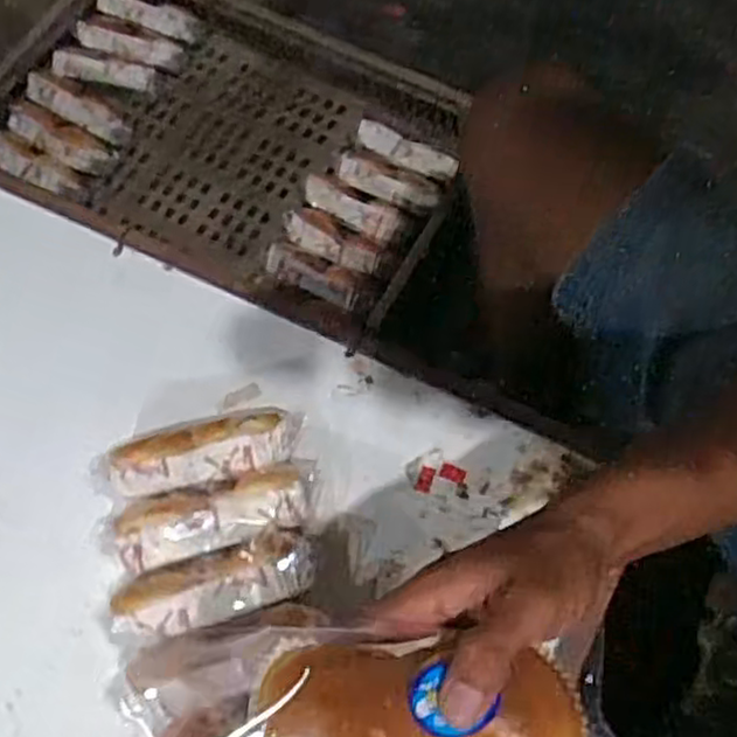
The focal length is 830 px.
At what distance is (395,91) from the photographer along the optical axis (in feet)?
3.369

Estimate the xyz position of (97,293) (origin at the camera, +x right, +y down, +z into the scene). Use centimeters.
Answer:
(-22.6, -6.3, 71.4)

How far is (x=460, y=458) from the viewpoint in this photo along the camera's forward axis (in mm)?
661

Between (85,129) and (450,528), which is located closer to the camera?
(450,528)

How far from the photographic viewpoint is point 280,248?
3.147 ft

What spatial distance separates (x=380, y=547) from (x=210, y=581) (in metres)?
0.131

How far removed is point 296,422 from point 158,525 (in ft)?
0.452

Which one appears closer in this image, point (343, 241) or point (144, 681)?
point (144, 681)

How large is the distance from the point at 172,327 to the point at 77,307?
81 millimetres

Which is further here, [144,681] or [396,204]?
[396,204]

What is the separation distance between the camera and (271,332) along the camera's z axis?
70.4 centimetres

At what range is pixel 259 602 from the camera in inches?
22.70

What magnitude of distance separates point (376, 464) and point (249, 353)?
140mm

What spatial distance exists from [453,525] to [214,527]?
18.0cm

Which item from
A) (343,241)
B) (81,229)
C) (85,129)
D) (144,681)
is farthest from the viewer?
(85,129)

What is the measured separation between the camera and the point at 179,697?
1.810ft

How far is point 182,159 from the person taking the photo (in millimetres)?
1041

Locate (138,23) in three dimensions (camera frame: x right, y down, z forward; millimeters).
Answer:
(-303, -455, 1114)

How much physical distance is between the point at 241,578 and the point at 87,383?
222mm

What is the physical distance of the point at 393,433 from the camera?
67.3 centimetres

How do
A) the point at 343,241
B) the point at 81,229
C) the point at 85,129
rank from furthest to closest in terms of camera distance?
the point at 85,129
the point at 343,241
the point at 81,229

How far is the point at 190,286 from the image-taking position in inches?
28.30

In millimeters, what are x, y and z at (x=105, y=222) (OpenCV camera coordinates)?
(-314, -176, 1021)
